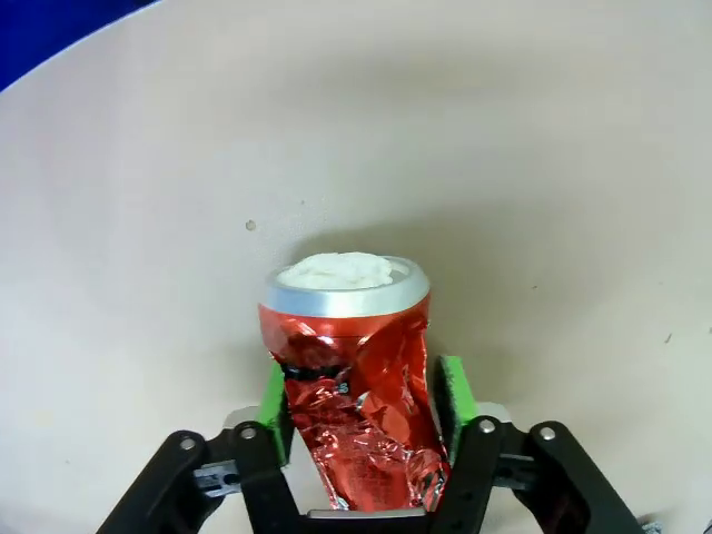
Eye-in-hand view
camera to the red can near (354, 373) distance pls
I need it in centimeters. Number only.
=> 10.8
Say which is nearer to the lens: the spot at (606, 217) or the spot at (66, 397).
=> spot at (606, 217)
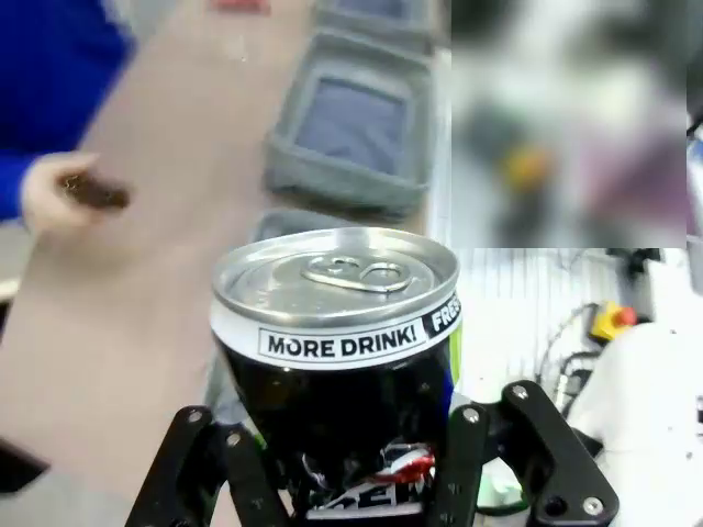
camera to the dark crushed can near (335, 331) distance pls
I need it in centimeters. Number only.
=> 8.8
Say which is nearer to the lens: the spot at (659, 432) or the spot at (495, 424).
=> spot at (495, 424)
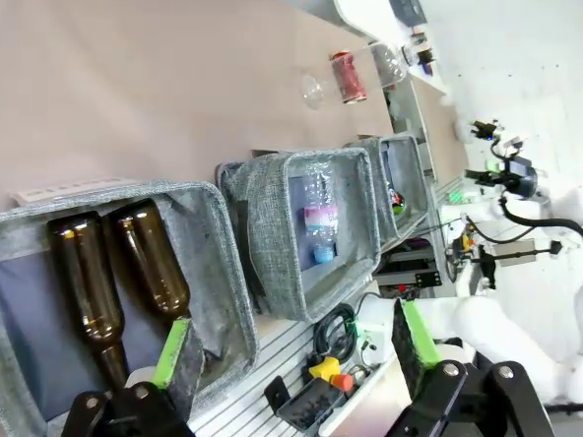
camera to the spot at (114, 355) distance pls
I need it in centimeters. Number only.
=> 29.8
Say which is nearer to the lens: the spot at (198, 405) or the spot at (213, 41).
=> spot at (198, 405)
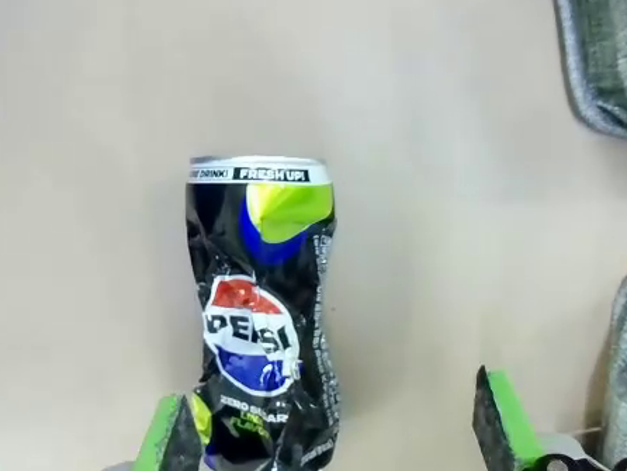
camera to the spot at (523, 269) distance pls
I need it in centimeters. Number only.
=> 22.1
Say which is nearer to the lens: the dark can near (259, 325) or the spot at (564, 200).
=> dark can near (259, 325)
